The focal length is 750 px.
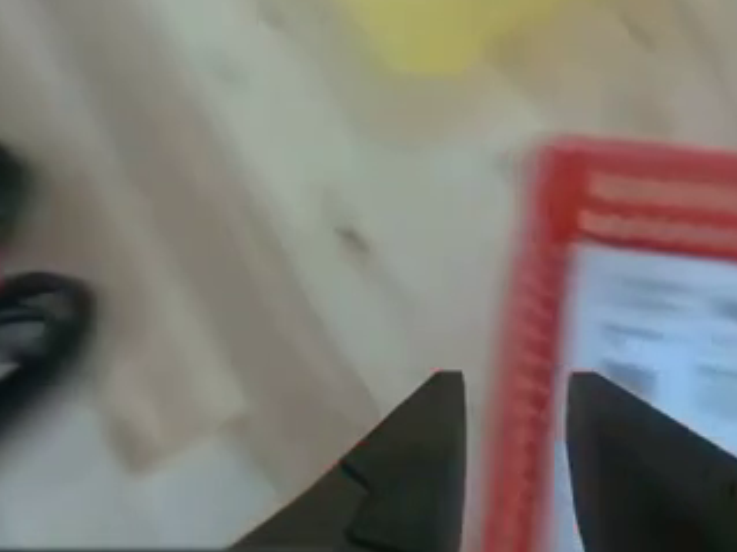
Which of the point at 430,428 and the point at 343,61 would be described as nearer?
the point at 430,428

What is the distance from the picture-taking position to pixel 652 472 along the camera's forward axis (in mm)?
71

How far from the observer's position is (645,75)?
0.24 m

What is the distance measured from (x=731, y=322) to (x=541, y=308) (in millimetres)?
51

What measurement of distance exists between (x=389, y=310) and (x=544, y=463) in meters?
0.08

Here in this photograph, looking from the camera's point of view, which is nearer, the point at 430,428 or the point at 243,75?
the point at 430,428

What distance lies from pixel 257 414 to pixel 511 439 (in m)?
0.09

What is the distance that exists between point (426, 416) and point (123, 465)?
189mm

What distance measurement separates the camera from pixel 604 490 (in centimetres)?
8.6

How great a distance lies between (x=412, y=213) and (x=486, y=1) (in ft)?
0.26

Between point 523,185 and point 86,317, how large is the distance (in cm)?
15.0

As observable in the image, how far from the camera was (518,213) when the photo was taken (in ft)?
0.80

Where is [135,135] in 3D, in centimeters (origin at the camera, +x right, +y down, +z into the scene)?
(-8.1, -5.0, 27.3)

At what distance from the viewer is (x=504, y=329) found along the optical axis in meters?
0.24

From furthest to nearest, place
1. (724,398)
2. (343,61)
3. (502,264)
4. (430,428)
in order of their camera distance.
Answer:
(343,61) → (502,264) → (724,398) → (430,428)

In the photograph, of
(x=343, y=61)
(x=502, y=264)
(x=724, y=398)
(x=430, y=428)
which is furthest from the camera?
(x=343, y=61)

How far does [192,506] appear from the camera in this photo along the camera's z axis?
0.24 meters

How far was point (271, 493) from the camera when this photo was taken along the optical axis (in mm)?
241

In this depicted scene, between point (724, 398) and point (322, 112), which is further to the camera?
point (322, 112)

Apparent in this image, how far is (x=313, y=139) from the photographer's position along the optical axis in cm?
26.0

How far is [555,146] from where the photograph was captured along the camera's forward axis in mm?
188

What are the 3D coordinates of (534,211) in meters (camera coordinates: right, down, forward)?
(0.044, -0.017, 0.195)

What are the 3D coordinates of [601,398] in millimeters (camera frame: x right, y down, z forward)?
(30, 15, 92)
